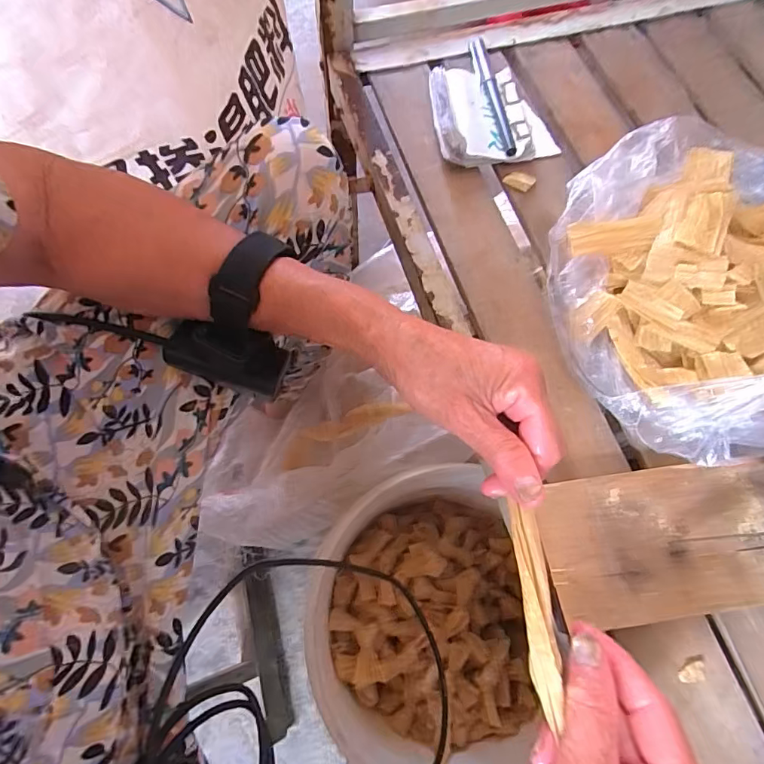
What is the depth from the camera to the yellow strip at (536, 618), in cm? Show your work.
Edge pixels: (522, 507), (555, 735)
Actual size across the view ≈ 10.8 cm
Apparent size = √((555 − 522)² + (735 − 507)²) = 230 px
Focal length ≈ 480 px
Distance from the camera = focal length × actual size / apparent size = 480 × 10.8 / 230 = 22.5 cm
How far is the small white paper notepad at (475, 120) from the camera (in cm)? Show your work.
Edge pixels: (439, 147), (560, 147)
Actual size across the view ≈ 10.7 cm
Apparent size = 560 − 439 = 121 px
Distance from the camera = focal length × actual size / apparent size = 480 × 10.7 / 121 = 42.4 cm
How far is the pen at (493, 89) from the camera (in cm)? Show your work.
Edge pixels: (472, 39), (511, 156)
Actual size across the view ≈ 11.3 cm
Apparent size = √((511 − 472)² + (156 − 39)²) = 123 px
Distance from the camera = focal length × actual size / apparent size = 480 × 11.3 / 123 = 44.1 cm
